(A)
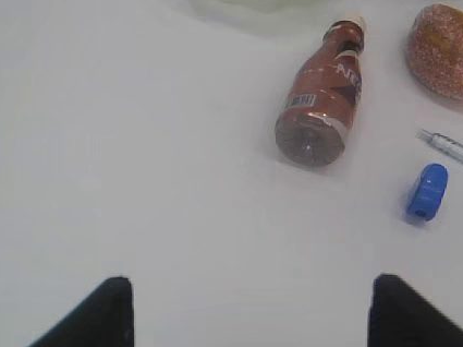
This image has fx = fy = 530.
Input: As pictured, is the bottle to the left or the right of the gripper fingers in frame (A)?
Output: Right
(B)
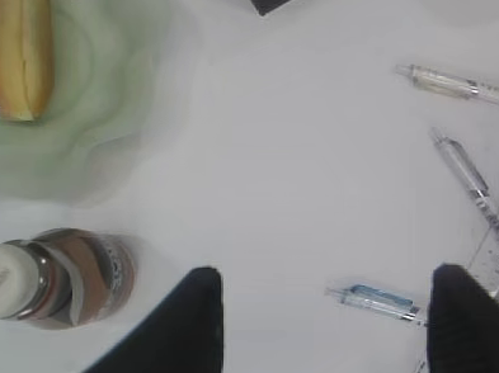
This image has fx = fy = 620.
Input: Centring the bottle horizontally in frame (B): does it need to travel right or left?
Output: Right
